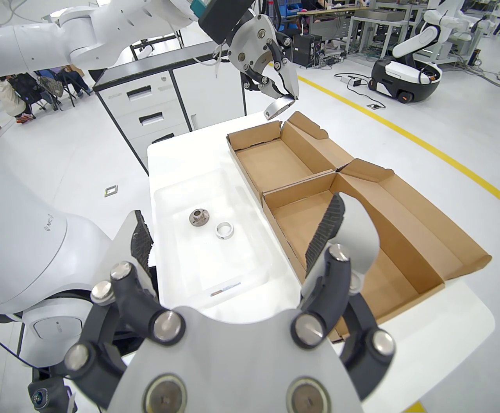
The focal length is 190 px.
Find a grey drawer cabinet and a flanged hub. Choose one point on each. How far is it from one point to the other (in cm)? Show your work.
Grey drawer cabinet: pixel (152, 105), depth ≈ 99.0 cm
Flanged hub: pixel (199, 217), depth ≈ 50.6 cm
Difference in the image plane ≈ 64.9 cm
Depth difference = 99.0 - 50.6 = 48.4 cm
Distance = √(difference in the image plane² + depth difference²) = √(64.9² + 48.4²) = 81.0 cm
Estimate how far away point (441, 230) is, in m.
0.444
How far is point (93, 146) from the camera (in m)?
2.280
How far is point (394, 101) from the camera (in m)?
2.094
